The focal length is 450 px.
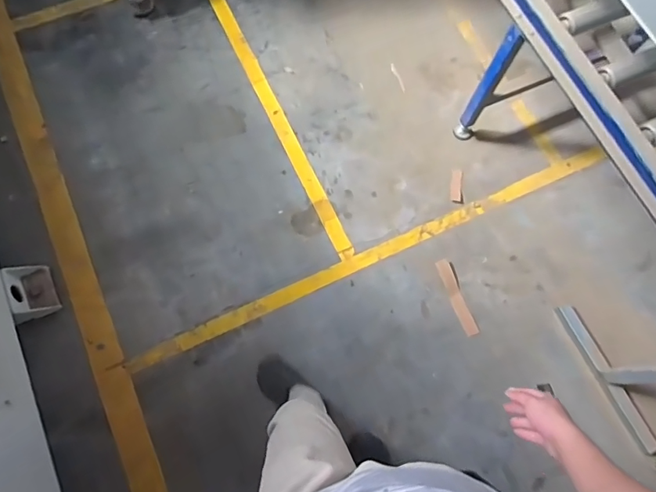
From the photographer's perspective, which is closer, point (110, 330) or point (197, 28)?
point (110, 330)

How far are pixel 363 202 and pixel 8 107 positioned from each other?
140.8 centimetres

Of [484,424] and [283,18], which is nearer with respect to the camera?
[484,424]

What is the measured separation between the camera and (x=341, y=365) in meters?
1.462

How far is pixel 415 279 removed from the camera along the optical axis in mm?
1527

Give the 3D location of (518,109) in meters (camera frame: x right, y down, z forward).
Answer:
(0.758, -0.543, 1.803)

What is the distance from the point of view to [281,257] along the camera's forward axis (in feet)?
5.197

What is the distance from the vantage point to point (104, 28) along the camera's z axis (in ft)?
6.011

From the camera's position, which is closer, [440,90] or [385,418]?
[385,418]

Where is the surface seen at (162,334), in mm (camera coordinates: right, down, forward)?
(-550, 294, 1501)

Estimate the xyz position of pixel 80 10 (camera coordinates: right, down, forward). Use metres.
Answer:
(-0.992, -0.948, 1.815)

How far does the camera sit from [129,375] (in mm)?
1419

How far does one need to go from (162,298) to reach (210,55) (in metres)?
0.929

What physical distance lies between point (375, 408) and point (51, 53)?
1.790m

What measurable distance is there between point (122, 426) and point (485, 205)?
1412mm

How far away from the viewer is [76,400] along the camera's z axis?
53.64 inches

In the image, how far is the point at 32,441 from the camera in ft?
3.892

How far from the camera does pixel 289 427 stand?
0.818m

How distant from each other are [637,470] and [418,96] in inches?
58.52

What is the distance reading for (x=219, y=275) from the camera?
155.9cm

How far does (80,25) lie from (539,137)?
72.48 inches
